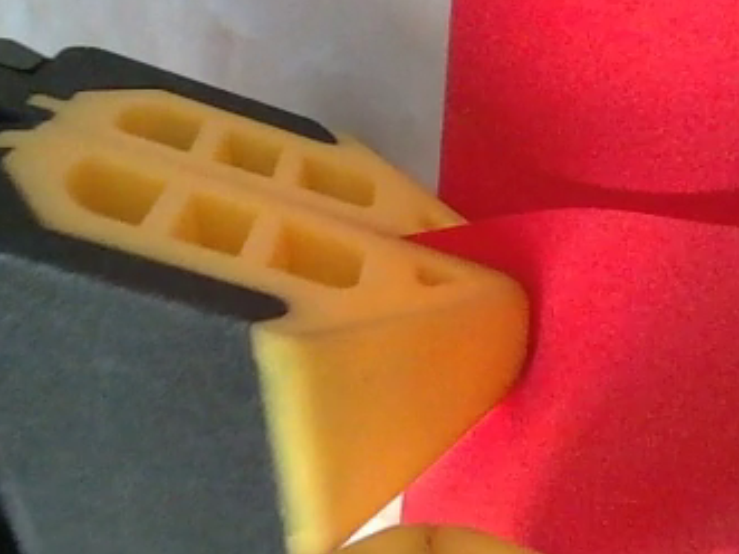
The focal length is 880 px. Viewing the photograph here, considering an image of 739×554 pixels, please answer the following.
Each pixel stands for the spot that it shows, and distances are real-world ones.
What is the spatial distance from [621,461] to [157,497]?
5.4 cm

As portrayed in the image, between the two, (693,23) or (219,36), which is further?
(219,36)

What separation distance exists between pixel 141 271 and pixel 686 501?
0.07 m

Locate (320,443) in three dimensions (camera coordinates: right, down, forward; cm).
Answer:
(-0.5, 1.8, 9.4)

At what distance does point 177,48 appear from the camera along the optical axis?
185 millimetres

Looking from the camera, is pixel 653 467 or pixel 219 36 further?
pixel 219 36

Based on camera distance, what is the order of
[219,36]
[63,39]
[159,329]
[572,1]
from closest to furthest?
[159,329]
[572,1]
[219,36]
[63,39]

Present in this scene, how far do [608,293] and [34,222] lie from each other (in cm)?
6.4

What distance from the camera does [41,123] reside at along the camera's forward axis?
0.348 feet

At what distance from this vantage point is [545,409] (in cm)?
11.4

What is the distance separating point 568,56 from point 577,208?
0.02 m

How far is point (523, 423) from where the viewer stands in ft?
0.38

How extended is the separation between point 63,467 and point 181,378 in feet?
0.06

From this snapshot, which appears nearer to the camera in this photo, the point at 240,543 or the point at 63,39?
the point at 240,543

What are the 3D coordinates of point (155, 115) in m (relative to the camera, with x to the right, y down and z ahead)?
(-0.028, -0.021, 0.117)

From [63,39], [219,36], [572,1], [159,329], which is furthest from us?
[63,39]

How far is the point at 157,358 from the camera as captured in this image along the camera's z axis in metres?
0.09

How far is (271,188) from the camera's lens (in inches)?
4.29

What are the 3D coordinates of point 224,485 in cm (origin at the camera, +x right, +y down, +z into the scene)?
(-1.6, 2.3, 9.8)

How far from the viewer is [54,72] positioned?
0.384ft

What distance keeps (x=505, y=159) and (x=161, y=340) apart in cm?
5.4

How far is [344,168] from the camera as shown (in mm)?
119

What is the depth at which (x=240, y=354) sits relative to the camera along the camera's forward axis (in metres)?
0.09
